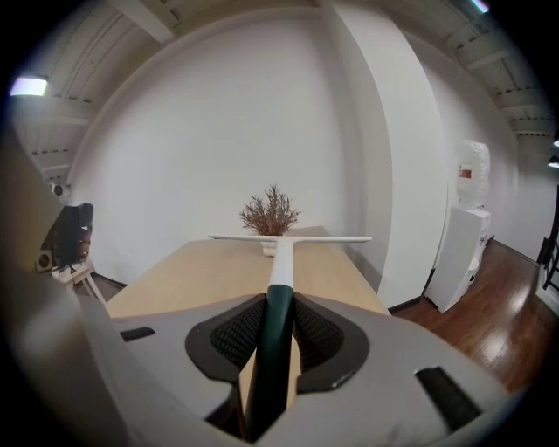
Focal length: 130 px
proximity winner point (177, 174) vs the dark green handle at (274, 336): dark green handle at (274, 336)
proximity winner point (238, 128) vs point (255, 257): point (255, 257)
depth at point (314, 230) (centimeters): 76.8
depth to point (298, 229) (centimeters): 83.7
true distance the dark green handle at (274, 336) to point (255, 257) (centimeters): 48.3
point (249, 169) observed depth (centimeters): 75.7
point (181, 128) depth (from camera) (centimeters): 67.0
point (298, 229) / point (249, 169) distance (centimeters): 47.9
